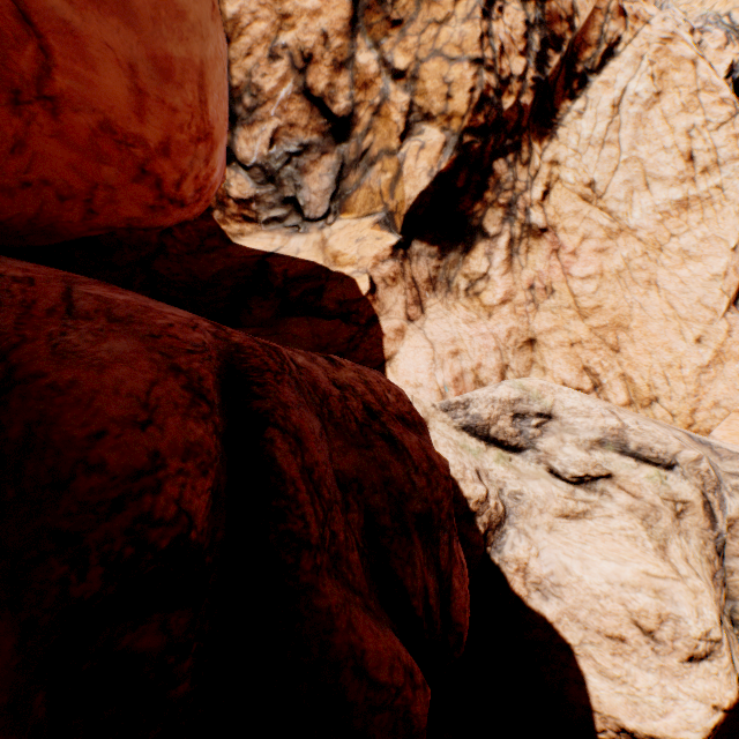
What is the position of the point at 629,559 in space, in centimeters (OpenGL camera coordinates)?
(468, -341, -664)

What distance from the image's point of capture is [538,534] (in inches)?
301

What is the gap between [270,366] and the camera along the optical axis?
12.8ft

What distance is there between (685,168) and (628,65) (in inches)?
185

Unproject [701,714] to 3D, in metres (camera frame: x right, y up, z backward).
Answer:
(5.24, -5.44, -5.84)

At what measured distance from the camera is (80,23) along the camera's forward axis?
11.1ft

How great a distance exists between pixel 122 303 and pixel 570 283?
14.0 metres

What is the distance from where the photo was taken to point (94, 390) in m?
2.24

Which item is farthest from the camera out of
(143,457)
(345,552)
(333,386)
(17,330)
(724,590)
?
(724,590)

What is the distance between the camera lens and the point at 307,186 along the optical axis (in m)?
14.3

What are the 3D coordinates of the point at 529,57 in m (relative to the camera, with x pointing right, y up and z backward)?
(5.58, 10.90, -12.90)

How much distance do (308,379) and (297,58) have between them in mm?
14486

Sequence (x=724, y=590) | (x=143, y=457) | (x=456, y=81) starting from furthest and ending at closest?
(x=456, y=81), (x=724, y=590), (x=143, y=457)

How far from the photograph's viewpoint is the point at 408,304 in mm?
12141

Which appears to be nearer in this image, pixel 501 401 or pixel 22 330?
pixel 22 330

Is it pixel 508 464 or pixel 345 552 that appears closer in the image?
pixel 345 552

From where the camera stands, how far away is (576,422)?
8227 millimetres

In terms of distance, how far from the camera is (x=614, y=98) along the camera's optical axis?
14680 mm

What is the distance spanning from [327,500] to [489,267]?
12431 mm

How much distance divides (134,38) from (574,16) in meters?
17.0

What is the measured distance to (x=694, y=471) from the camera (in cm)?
751

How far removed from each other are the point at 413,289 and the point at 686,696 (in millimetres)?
10975

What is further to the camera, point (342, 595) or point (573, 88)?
point (573, 88)
